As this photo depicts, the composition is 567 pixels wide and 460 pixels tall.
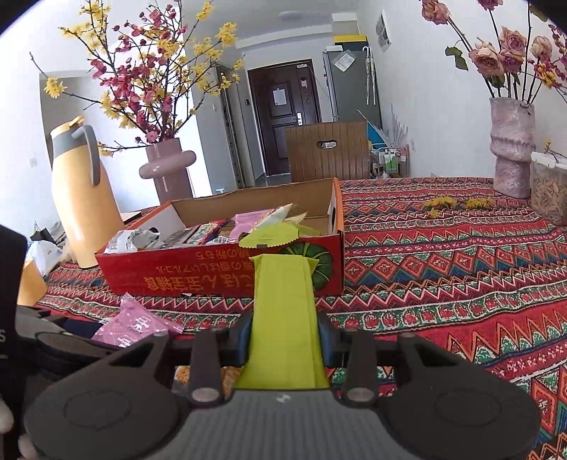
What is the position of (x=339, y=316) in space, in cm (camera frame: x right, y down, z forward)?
(5.2, 5.7, 23.8)

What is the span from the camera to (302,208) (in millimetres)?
458

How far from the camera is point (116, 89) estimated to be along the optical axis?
15.19 inches

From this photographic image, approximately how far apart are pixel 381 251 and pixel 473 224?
19.5 centimetres

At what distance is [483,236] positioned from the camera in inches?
12.23

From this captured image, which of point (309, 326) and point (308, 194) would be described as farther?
point (308, 194)

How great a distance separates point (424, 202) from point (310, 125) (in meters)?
0.88

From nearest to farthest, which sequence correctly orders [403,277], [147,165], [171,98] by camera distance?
1. [403,277]
2. [171,98]
3. [147,165]

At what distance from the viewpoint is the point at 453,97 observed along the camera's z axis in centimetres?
87.1

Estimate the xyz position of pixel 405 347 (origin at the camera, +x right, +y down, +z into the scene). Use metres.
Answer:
(0.040, 0.031, 0.078)

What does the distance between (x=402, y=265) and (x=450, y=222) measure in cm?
16.9

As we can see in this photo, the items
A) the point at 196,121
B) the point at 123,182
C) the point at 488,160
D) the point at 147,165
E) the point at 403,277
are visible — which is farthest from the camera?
the point at 123,182

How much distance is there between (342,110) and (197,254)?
9.963 feet

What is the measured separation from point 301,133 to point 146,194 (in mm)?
2441

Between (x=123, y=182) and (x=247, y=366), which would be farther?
(x=123, y=182)

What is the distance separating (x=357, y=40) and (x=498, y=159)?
293.1cm

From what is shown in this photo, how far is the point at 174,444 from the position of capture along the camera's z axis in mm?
38

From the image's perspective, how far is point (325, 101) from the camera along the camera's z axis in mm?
3952

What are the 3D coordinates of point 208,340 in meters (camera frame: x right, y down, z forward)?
(-0.026, 0.029, 0.084)

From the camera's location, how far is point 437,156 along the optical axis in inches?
48.64

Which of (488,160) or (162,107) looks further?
(488,160)

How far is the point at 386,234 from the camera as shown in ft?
1.22

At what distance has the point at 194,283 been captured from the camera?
287 mm
